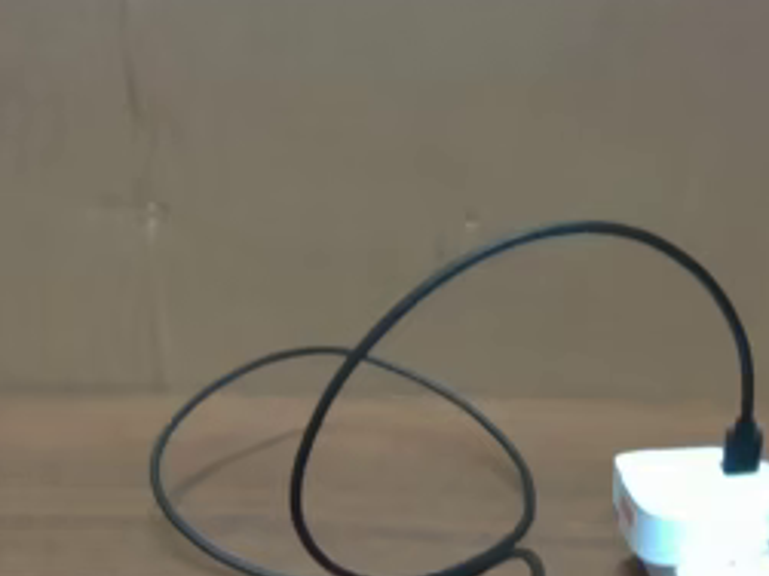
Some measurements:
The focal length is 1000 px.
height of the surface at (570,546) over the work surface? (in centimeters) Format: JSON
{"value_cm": 0}
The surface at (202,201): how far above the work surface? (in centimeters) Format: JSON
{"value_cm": 12}
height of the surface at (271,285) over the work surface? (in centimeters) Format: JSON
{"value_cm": 7}
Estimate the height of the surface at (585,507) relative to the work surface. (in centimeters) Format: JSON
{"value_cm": 0}
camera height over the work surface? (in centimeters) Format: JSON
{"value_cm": 26}
